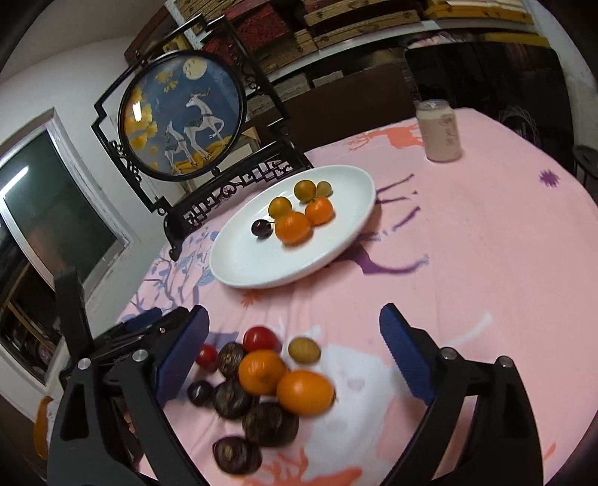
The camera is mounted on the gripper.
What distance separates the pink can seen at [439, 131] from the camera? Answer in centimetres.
25.3 cm
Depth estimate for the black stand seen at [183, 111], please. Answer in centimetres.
38.9 cm
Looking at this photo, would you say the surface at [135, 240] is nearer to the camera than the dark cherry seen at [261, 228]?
no
